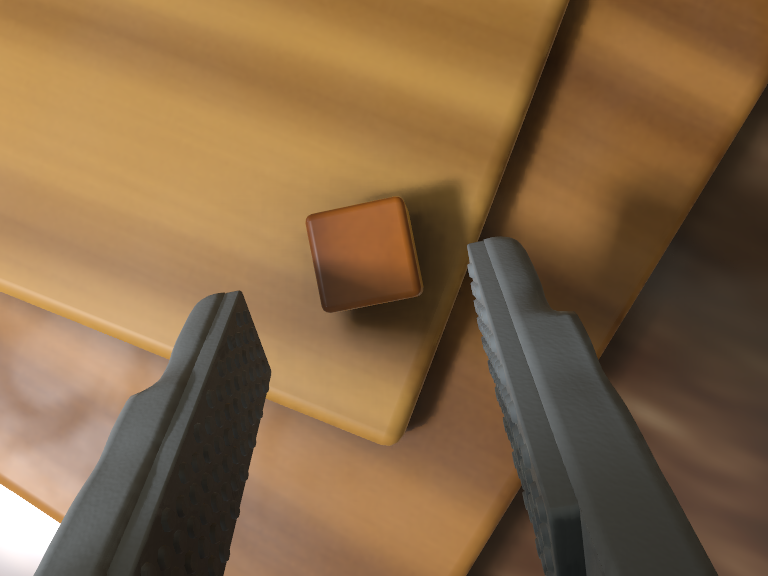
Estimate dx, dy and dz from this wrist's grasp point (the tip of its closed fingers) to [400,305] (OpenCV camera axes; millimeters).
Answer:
(9, 5, 23)

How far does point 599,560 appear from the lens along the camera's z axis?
6.2 centimetres

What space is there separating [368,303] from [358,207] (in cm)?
2.2

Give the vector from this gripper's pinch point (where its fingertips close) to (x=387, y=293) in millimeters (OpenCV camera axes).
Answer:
(5, 1, 3)

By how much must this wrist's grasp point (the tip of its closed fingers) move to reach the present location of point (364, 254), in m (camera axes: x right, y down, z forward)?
(0.000, -0.008, 0.004)

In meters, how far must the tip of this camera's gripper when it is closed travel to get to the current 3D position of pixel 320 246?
0.015

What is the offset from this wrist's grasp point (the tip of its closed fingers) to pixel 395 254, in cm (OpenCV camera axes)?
(0.7, -0.8, 0.3)

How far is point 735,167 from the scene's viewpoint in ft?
0.687

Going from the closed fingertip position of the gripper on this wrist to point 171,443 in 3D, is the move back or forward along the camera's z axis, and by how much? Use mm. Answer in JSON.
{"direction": "back", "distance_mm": 53}

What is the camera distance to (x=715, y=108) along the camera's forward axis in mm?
176

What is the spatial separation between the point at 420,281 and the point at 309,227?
0.029 m

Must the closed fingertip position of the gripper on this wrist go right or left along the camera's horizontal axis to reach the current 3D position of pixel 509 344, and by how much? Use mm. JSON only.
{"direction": "right", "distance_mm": 23}

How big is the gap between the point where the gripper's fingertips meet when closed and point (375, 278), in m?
0.005

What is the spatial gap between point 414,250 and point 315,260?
0.93 inches

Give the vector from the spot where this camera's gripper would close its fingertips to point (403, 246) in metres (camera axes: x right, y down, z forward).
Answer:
(0.009, -0.010, 0.003)

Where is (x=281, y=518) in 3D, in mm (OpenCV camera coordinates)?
(-30, 67, 187)

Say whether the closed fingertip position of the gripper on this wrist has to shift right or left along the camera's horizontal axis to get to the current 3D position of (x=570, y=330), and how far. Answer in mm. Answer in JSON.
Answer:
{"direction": "right", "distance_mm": 32}

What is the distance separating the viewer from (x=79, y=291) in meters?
0.177

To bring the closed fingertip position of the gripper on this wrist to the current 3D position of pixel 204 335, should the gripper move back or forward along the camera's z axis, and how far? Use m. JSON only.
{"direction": "back", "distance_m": 0.028}

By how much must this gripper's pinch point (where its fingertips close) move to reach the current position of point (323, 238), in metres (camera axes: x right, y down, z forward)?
(-0.010, -0.012, 0.005)
